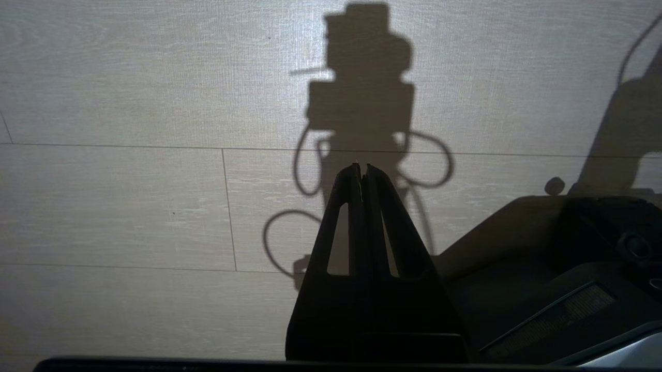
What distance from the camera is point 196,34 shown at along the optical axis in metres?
0.391

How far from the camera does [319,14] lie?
0.380 m

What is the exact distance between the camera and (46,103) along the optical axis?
1.407ft

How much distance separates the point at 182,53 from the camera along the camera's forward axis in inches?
15.75

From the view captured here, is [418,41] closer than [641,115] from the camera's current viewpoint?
Yes

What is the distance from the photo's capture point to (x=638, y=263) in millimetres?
293

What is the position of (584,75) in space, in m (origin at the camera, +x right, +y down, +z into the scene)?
(0.305, -0.139, 0.399)

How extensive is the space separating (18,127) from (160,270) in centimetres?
27.1

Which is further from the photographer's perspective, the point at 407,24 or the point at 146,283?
the point at 146,283

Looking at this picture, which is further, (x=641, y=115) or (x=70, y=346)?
(x=70, y=346)

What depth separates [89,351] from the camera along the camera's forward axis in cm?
60.3

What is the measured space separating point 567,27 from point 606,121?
13.3 cm

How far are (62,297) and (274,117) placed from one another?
19.11 inches

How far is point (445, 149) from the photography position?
1.438 feet

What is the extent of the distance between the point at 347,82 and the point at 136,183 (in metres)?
0.324

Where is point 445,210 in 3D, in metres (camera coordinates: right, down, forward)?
(0.161, 0.028, 0.472)

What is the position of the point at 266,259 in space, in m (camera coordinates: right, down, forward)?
(-0.099, 0.105, 0.509)

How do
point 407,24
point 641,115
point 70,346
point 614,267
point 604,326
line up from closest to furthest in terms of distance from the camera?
point 604,326 < point 614,267 < point 407,24 < point 641,115 < point 70,346

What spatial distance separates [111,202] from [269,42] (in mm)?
325

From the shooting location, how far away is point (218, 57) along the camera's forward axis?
40.0 centimetres

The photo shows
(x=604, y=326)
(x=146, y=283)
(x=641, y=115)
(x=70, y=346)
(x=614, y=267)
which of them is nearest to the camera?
(x=604, y=326)

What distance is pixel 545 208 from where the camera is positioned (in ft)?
1.533

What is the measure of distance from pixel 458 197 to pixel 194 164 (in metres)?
0.364
